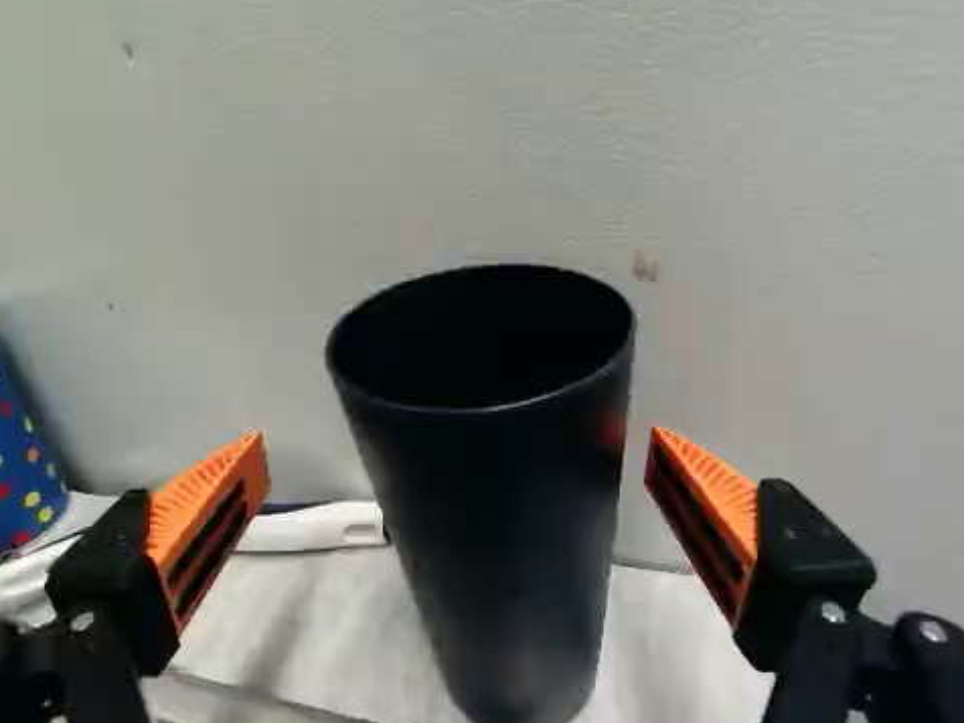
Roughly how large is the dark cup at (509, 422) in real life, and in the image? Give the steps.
True size ~ 15.6 cm
Endpoints: (454, 270), (596, 658)
Size in pixels = sqrt((596 - 454)**2 + (658 - 270)**2) = 413 px
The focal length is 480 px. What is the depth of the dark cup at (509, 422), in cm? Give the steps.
Depth = focal length * true size / size in pixels = 480 * 15.6 / 413 = 18.1 cm
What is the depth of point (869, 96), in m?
0.139
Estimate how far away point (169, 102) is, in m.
0.199
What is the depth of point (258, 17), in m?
0.174
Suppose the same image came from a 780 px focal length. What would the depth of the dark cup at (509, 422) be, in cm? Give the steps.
Depth = focal length * true size / size in pixels = 780 * 15.6 / 413 = 29.5 cm
